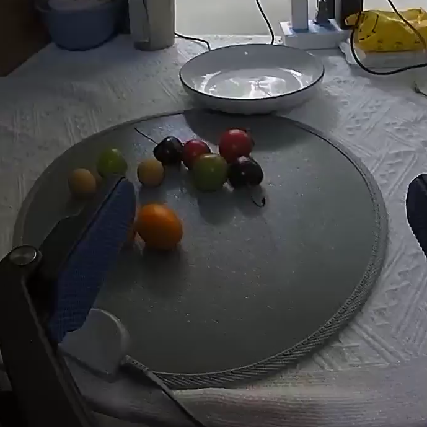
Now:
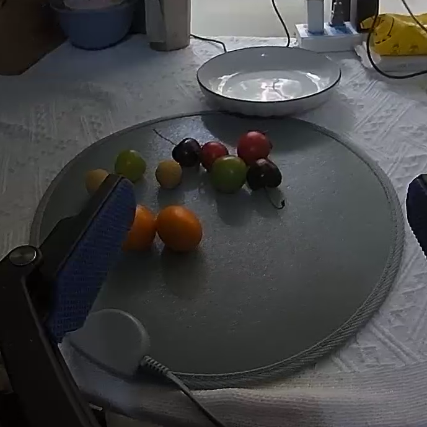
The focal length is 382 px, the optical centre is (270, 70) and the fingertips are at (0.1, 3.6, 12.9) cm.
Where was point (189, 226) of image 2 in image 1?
[169, 225]
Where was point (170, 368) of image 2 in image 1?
[151, 367]
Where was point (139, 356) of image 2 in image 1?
[120, 355]
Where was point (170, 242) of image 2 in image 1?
[150, 241]
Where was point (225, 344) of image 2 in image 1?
[206, 343]
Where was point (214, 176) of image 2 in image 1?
[195, 175]
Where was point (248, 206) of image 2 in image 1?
[230, 204]
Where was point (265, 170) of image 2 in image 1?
[246, 167]
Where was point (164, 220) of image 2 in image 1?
[144, 218]
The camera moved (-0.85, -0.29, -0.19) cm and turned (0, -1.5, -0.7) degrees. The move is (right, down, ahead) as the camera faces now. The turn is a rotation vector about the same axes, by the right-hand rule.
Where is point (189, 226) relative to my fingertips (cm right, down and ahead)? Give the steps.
In image 1: (169, 225)
Lens distortion: too large to triangulate
Estimated depth ≈ 24.9 cm
Right of the camera ≈ -5.7 cm
Down from the camera ≈ 11.0 cm
From the fingertips = (right, down, depth) − fingertips = (-5.7, 11.0, 24.9) − (0.1, 3.6, 12.9) = (-5.8, 7.4, 12.0) cm
If I closed now, would that point be between the fingertips? no
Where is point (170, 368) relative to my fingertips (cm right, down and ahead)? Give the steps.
In image 1: (151, 367)
Lens distortion: too large to triangulate
Estimated depth ≈ 16.8 cm
Right of the camera ≈ -5.9 cm
Down from the camera ≈ 17.5 cm
From the fingertips = (right, down, depth) − fingertips = (-5.9, 17.5, 16.8) − (0.1, 3.6, 12.9) = (-6.0, 13.9, 3.9) cm
If I closed now, would that point be between the fingertips? no
